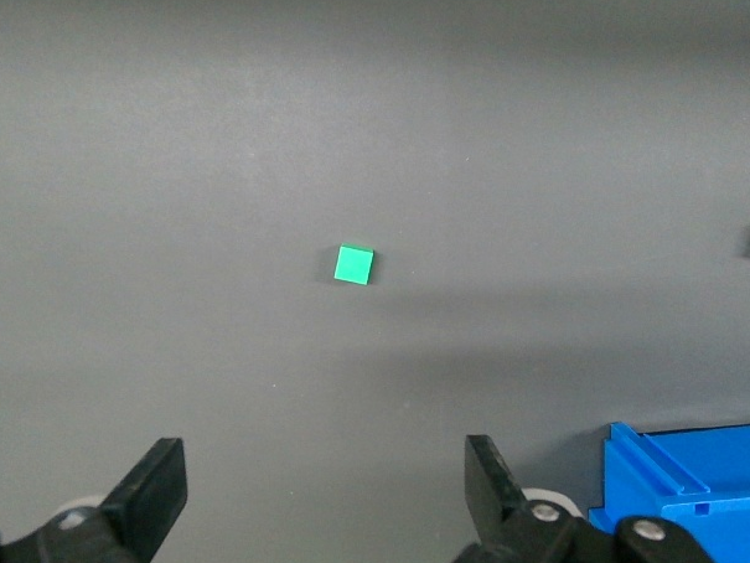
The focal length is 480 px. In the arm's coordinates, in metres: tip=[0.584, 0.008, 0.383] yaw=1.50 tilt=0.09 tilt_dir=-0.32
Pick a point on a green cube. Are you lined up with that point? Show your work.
Green cube: at (355, 262)
Spot straight below the gripper: (355, 283)
Error right in the picture ≈ 0.000 m
Error up in the picture ≈ 0.026 m
Picture right, in the arm's axes = (cos(yaw), sin(yaw)) = (cos(1.50), sin(1.50)) = (0.071, 0.997)
Picture up, in the arm's axes = (-sin(yaw), cos(yaw)) = (-0.997, 0.071)
Move = error right × picture right + error up × picture up = 0.000 × (0.071, 0.997) + 0.026 × (-0.997, 0.071) = (-0.026, 0.002) m
Target = tip + move = (0.584, 0.008) + (-0.026, 0.002) = (0.558, 0.010) m
Length of the move = √((-0.026)² + 0.002²) = 0.026 m
Lined up (within 0.02 m)? 0.026 ≥ 0.02, so no
